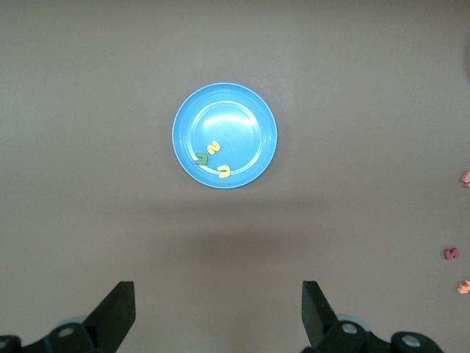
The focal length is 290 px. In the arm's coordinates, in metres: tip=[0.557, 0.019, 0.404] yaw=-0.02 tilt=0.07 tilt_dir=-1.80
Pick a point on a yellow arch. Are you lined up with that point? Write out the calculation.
Yellow arch: pixel (224, 171)
Spot straight below the gripper: (235, 179)
Error right in the picture ≈ -0.021 m
Error up in the picture ≈ 0.015 m
Picture right, in the arm's axes = (cos(yaw), sin(yaw)) = (cos(-0.02), sin(-0.02)) = (1.000, -0.020)
Picture up, in the arm's axes = (-sin(yaw), cos(yaw)) = (0.020, 1.000)
Move = error right × picture right + error up × picture up = -0.021 × (1.000, -0.020) + 0.015 × (0.020, 1.000) = (-0.021, 0.015) m
Goal = tip + move = (0.557, 0.019) + (-0.021, 0.015) = (0.536, 0.034) m
Distance to move = √((-0.021)² + 0.015²) = 0.026 m
Lined up (within 0.02 m)? 0.026 ≥ 0.02, so no
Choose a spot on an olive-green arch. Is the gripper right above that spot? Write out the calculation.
Olive-green arch: pixel (200, 158)
Spot straight below the gripper: (235, 179)
Error right in the picture ≈ -0.066 m
Error up in the picture ≈ 0.041 m
Picture right, in the arm's axes = (cos(yaw), sin(yaw)) = (cos(-0.02), sin(-0.02)) = (1.000, -0.020)
Picture up, in the arm's axes = (-sin(yaw), cos(yaw)) = (0.020, 1.000)
Move = error right × picture right + error up × picture up = -0.066 × (1.000, -0.020) + 0.041 × (0.020, 1.000) = (-0.065, 0.042) m
Goal = tip + move = (0.557, 0.019) + (-0.065, 0.042) = (0.492, 0.061) m
Distance to move = √((-0.065)² + 0.042²) = 0.077 m
Lined up (within 0.02 m)? 0.077 ≥ 0.02, so no
